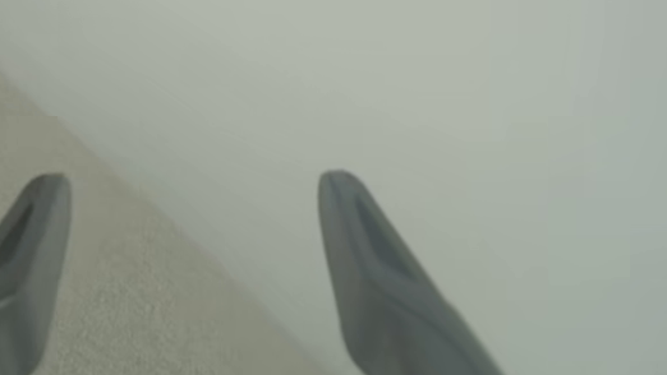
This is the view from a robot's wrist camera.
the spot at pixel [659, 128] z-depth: 0.710 m
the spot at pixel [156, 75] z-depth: 0.616 m
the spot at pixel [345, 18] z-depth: 0.613 m
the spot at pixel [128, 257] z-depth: 0.390 m
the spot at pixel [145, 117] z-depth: 0.635 m
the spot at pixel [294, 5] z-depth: 0.600 m
